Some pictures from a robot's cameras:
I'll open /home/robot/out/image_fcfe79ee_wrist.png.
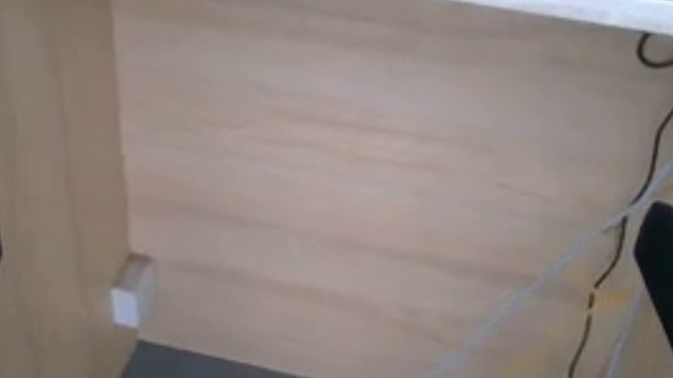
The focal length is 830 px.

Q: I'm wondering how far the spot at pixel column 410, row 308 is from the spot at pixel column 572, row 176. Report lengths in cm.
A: 30.9
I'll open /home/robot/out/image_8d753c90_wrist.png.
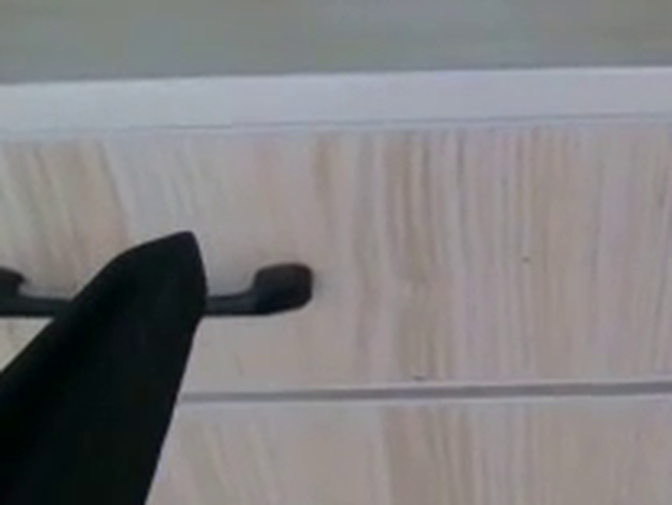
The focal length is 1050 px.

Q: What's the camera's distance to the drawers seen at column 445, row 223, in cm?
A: 37.3
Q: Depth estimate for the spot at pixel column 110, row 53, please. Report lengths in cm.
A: 36.9
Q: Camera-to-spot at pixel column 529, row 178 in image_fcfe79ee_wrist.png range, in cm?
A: 103.9
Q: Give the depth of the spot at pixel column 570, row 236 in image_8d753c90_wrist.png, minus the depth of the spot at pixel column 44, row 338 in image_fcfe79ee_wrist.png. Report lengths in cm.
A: -61.6
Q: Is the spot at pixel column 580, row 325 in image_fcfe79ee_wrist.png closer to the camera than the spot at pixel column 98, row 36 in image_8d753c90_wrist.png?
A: Nope.
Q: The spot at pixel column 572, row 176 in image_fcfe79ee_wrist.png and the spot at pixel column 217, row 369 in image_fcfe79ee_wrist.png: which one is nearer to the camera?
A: spot at pixel column 572, row 176 in image_fcfe79ee_wrist.png
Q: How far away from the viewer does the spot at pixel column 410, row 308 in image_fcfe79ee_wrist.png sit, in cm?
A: 120.0
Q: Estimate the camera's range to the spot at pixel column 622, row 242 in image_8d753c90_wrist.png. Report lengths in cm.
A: 36.9
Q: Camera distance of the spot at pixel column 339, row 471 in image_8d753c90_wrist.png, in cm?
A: 46.8
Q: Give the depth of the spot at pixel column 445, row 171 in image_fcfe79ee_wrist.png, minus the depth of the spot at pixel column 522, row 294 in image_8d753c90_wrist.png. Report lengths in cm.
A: 66.1
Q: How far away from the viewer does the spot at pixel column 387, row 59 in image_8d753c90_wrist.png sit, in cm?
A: 34.6
